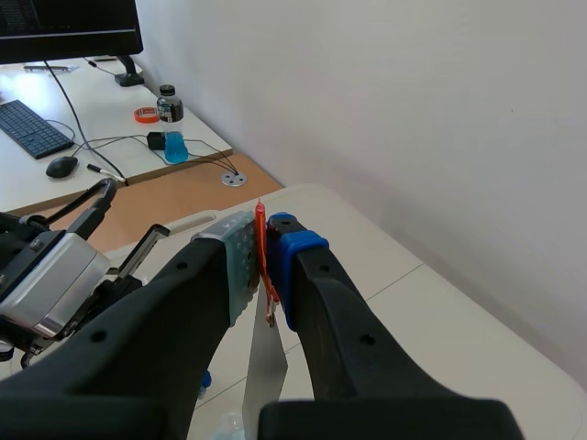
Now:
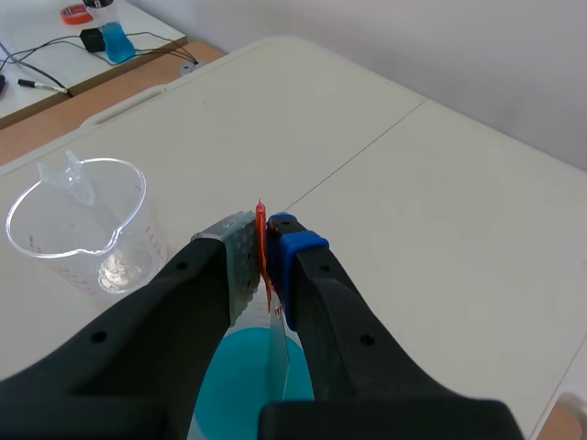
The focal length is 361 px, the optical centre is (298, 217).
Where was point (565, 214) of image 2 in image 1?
[522, 390]
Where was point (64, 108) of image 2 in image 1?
[120, 194]
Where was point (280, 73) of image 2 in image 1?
[308, 218]
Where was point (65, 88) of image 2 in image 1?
[124, 178]
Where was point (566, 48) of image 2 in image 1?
[535, 243]
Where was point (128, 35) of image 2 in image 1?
[185, 140]
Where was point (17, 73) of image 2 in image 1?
[89, 158]
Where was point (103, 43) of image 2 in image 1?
[164, 145]
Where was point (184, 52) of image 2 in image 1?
[228, 163]
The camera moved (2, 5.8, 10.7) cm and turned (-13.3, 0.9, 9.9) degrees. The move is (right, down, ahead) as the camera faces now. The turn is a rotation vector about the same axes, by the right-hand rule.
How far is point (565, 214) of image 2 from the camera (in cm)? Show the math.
In image 1: (522, 390)
Lens distortion: small
Corrected for the turn = (522, 390) rotated by (13.3, -0.9, -9.9) degrees = (517, 259)
Shift in x = 517 - 565 = -48 px
Pixels from centre = 517 - 298 = 219 px
Depth = (focal length * move right - pixels from centre * move ahead) / shift = (361 * 2 - 219 * 10.7) / (-48) = (722 - 2343.3) / (-48) = -1621.3 / (-48) = 33.8 cm
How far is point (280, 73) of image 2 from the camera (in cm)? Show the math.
In image 1: (308, 218)
Lens distortion: small
Corrected for the turn = (308, 218) rotated by (13.3, -0.9, -9.9) degrees = (295, 132)
Shift in y = 132 - 73 = 59 px
Pixels from centre = 132 - 217 = -85 px
Depth = (focal length * move down - pixels from centre * move ahead) / shift = (361 * 5.8 - (-85) * 10.7) / 59 = (2093.8 - (-909.5)) / 59 = 3003.3 / 59 = 50.9 cm
